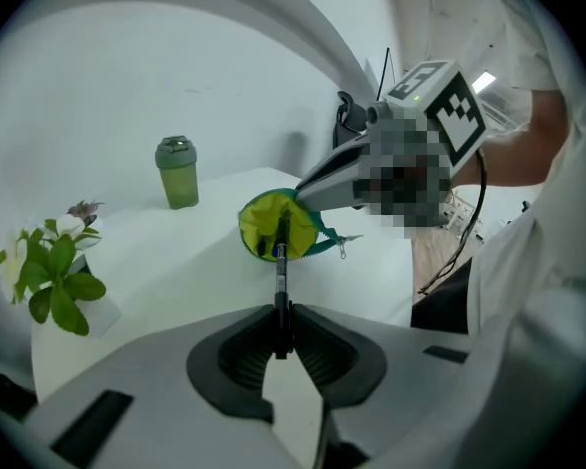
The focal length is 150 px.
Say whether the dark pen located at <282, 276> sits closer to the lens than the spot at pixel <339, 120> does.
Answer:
yes
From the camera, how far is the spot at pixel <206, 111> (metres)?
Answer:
0.362 m or so.
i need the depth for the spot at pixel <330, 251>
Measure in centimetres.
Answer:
Around 27.0 cm.
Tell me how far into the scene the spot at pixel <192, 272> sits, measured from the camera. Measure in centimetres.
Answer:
That's 18.4 cm.
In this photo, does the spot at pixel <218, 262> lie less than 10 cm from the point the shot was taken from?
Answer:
no
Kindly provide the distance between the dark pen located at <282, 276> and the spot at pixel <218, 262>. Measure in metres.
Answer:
Looks like 0.128 m.
